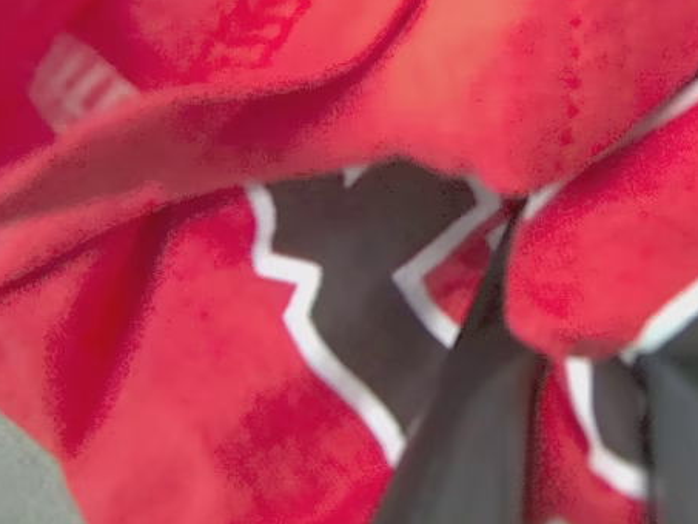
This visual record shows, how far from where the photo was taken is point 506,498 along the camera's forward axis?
0.066 m

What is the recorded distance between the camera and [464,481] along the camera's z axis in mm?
68

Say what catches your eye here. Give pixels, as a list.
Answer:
- garment (521,13)

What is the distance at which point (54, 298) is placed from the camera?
0.124 metres

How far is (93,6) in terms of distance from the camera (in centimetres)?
10.5

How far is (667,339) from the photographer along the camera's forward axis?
0.069m

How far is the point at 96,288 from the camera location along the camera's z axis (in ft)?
0.403

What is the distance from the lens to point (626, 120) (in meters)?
0.068

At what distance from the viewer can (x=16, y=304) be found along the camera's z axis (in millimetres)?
129

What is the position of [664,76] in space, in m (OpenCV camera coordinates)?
(0.030, -0.018, 0.067)
